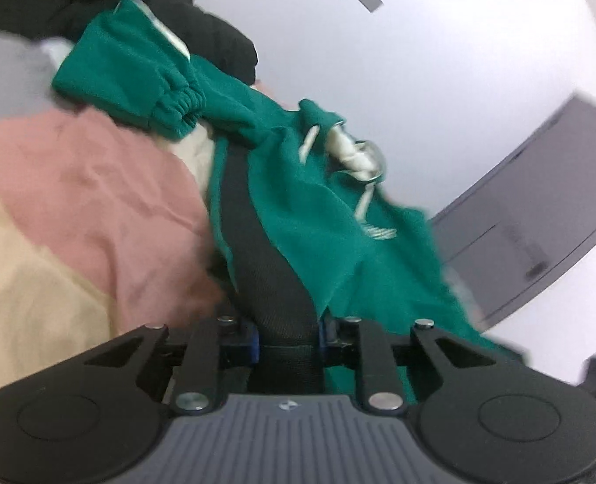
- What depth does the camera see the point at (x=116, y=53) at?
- Approximately 246 millimetres.
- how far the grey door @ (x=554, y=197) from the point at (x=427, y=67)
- Approximately 965 millimetres.
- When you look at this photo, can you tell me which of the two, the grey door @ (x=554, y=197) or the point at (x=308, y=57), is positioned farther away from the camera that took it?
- The point at (x=308, y=57).
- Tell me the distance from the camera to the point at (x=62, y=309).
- Approximately 131 millimetres.
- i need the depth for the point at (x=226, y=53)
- Approximately 547 millimetres.
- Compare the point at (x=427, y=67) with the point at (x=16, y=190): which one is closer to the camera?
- The point at (x=16, y=190).
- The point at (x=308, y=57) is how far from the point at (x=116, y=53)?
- Approximately 1538 millimetres.
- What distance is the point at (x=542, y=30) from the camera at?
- Approximately 1250 millimetres.
